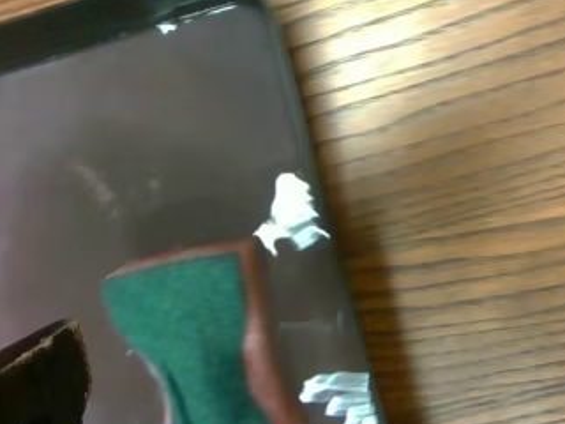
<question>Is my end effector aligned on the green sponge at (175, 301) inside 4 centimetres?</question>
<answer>No.</answer>
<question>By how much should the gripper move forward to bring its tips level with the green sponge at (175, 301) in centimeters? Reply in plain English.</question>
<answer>Still 9.8 centimetres.</answer>
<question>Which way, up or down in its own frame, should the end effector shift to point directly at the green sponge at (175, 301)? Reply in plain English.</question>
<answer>It's down.</answer>
